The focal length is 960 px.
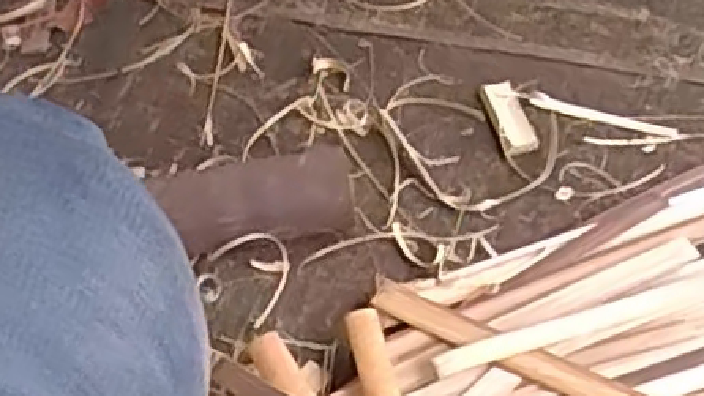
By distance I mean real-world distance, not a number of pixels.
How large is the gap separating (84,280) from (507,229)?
0.560 meters

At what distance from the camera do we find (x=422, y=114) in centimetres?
81.2

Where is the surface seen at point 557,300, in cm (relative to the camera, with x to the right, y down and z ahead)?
(14.4, 7.2, 66.6)

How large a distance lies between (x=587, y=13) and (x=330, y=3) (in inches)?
9.33

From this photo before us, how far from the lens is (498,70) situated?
0.825m

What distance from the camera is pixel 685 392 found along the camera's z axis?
60.9 cm

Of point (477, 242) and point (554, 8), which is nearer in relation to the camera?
point (477, 242)

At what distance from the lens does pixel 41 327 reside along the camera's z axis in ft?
0.607

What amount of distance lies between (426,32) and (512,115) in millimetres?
128

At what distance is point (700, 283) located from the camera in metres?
0.676

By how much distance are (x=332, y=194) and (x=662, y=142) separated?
0.282 meters

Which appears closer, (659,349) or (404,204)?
(659,349)

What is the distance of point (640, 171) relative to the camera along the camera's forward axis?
76.0 centimetres

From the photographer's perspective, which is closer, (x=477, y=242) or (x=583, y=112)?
(x=477, y=242)

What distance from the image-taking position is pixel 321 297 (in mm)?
699

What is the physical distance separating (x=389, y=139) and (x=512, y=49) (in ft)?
0.503

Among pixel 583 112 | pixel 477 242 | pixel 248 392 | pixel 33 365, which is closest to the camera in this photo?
pixel 33 365

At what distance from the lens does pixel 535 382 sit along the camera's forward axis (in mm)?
621

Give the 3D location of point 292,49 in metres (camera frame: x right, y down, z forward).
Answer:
(-0.053, -0.133, 0.861)

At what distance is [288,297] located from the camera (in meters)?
0.698

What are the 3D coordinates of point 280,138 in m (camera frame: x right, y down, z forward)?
(-0.059, -0.049, 0.790)

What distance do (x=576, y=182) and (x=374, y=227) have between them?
16.5 cm

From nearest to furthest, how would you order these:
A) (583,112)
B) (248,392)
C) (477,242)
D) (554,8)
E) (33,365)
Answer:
(33,365) < (248,392) < (477,242) < (583,112) < (554,8)
